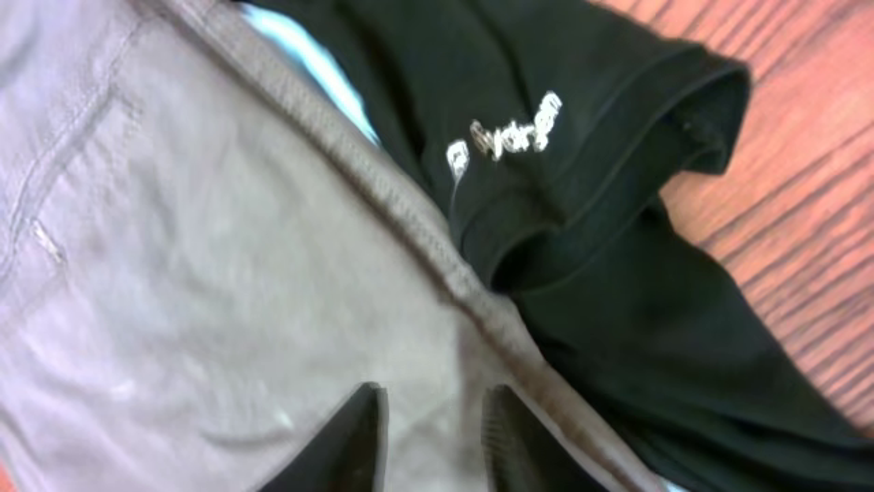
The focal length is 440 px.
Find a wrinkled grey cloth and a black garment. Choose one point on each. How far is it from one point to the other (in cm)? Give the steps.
Wrinkled grey cloth: at (235, 275), depth ≈ 16.4 cm
Black garment: at (650, 335), depth ≈ 14.7 cm
Difference in the image plane ≈ 14.7 cm
Depth difference = 16.4 − 14.7 = 1.7 cm
Distance = √(difference in the image plane² + depth difference²) = √(14.7² + 1.7²) = 14.8 cm
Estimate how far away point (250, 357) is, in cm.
16.4
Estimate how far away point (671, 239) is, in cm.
14.7
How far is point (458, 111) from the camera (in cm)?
15.0
